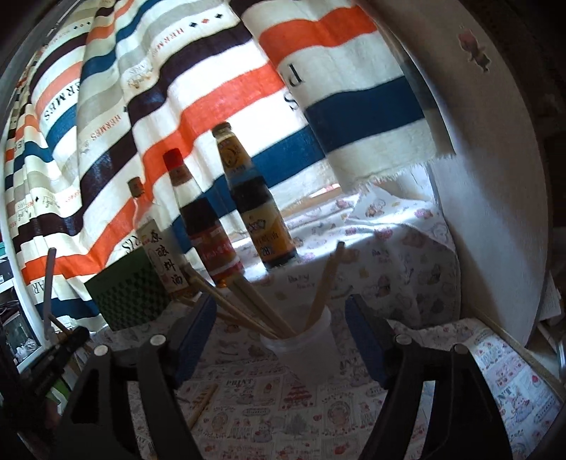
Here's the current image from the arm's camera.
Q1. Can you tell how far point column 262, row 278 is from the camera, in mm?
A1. 327 millimeters.

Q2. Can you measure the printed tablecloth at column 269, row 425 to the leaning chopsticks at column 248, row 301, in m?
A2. 0.196 meters.

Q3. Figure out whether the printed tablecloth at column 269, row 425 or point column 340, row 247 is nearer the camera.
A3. Point column 340, row 247.

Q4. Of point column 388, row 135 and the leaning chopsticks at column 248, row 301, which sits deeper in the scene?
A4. Point column 388, row 135.

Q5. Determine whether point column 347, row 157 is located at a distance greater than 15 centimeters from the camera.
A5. Yep.

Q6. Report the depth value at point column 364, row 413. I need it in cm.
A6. 17.3 centimeters.

